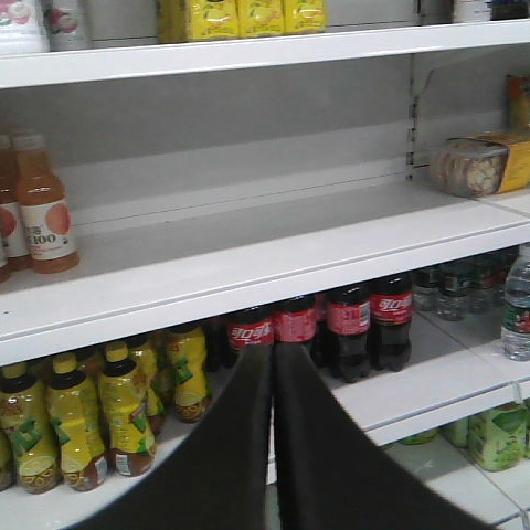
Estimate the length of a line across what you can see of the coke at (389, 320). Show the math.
Real span ~ 6.9 cm
Opposite edges: (371, 320), (409, 321)
Span in the image = sqrt((409 - 371)**2 + (321 - 320)**2) = 38 px
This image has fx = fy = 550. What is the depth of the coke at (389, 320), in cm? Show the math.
Depth = focal length * real span / span in the image = 550 * 6.9 / 38 = 99.9 cm
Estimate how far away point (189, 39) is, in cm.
70.2
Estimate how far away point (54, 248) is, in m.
0.793
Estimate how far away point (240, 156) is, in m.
1.018
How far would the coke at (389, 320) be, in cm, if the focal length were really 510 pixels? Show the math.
Depth = focal length * real span / span in the image = 510 * 6.9 / 38 = 92.6 cm
